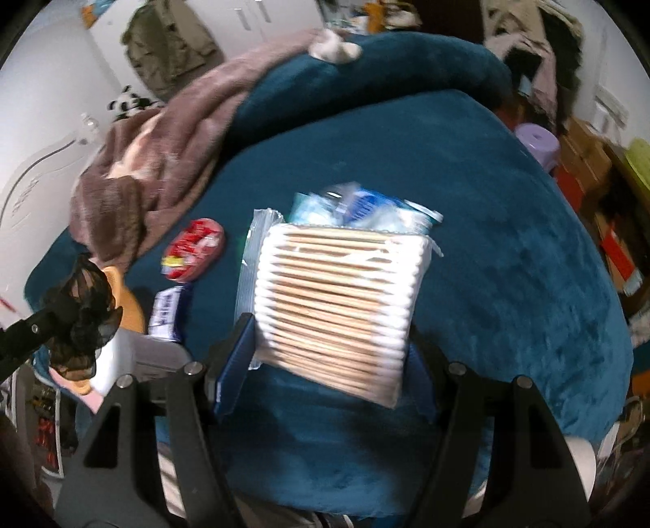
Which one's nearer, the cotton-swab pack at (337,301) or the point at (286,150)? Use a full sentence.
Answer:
From the camera's viewpoint, the closer of the cotton-swab pack at (337,301) and the point at (286,150) is the cotton-swab pack at (337,301).
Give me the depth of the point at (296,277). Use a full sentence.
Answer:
Seen from the camera, the point at (296,277) lies at a depth of 108 mm.
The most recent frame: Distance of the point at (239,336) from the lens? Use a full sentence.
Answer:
The camera is separated from the point at (239,336) by 93 mm.
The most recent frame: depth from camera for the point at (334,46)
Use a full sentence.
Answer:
Along the camera's viewing axis, the point at (334,46) is 440 mm out.
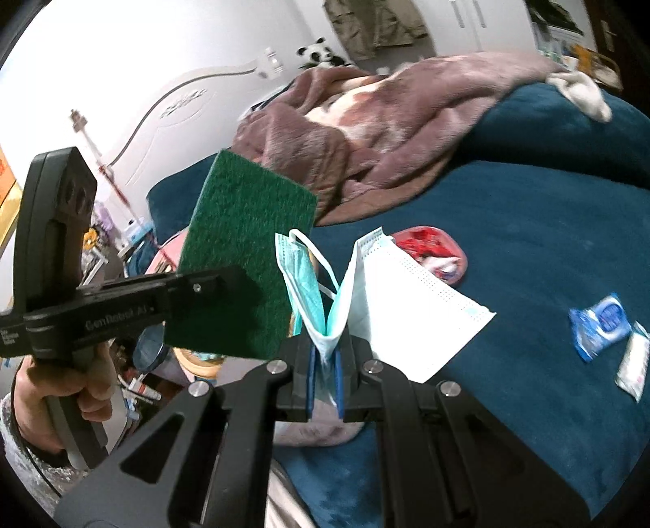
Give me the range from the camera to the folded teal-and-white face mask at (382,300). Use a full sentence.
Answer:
Relative to the camera, the folded teal-and-white face mask at (382,300) sits at a depth of 114 mm.
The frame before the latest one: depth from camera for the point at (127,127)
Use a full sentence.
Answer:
The range from the camera to the point at (127,127) is 731 mm.
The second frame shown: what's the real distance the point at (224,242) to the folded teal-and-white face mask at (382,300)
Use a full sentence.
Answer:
The distance of the point at (224,242) from the folded teal-and-white face mask at (382,300) is about 108 mm.
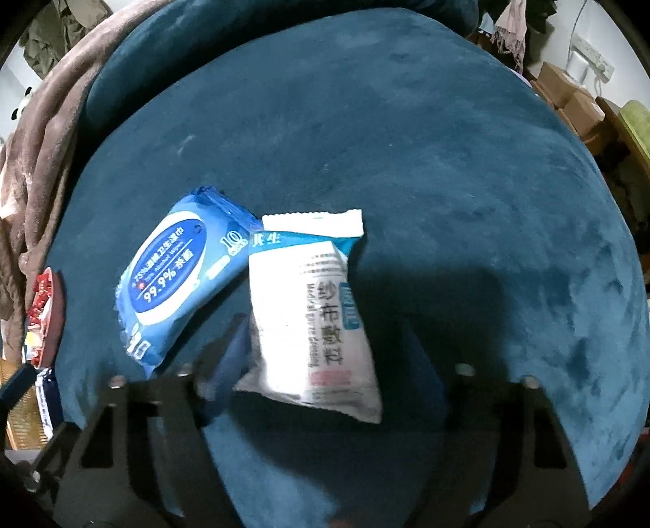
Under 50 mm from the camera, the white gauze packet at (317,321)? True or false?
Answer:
False
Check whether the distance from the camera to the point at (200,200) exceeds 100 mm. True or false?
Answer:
True
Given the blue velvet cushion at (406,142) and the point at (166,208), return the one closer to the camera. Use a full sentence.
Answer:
Looking at the blue velvet cushion at (406,142) and the point at (166,208), the camera sits closer to the blue velvet cushion at (406,142).
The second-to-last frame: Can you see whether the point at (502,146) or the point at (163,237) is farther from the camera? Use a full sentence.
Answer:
As for the point at (502,146) and the point at (163,237), the farther away is the point at (163,237).
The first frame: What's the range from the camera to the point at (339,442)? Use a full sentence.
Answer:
The picture puts the point at (339,442) at a depth of 207 mm.
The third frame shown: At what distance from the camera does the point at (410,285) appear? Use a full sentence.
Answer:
Relative to the camera, the point at (410,285) sits at a depth of 116 mm.
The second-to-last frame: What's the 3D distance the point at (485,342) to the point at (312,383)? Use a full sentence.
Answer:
The Euclidean distance from the point at (485,342) to the point at (312,383) measures 275 mm.
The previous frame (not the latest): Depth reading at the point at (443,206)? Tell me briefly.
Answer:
The point at (443,206) sits 445 mm from the camera.
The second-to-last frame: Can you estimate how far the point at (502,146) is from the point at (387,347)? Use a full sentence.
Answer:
The estimated distance from the point at (502,146) to the point at (387,347) is 591 mm.
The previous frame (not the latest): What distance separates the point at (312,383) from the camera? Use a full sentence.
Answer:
The estimated depth of the point at (312,383) from the camera is 73 mm.
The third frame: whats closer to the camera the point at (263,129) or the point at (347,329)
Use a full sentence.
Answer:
Looking at the point at (263,129) and the point at (347,329), what sits nearer the lens is the point at (347,329).
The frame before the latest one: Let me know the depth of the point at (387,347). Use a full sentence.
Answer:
From the look of it, the point at (387,347) is 105 mm from the camera.
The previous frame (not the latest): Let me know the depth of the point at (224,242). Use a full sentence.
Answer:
The camera sees the point at (224,242) at a depth of 158 mm.
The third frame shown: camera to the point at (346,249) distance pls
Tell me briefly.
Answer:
The point at (346,249) is at a depth of 110 mm.
